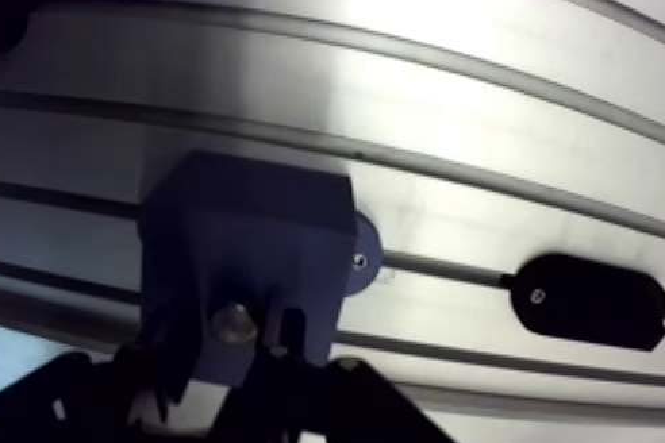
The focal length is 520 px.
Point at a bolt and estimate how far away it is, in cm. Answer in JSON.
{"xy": [233, 326], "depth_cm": 18.1}
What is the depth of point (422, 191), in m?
0.239
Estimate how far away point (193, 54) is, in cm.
21.2
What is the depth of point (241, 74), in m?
0.216
